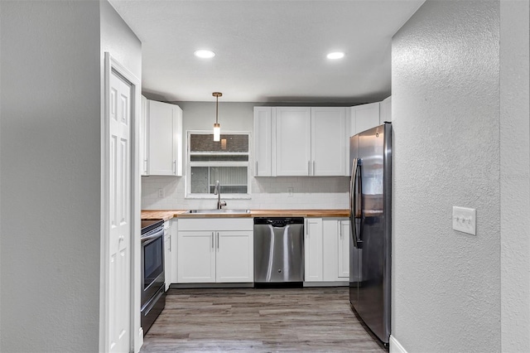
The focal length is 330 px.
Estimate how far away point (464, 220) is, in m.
1.551
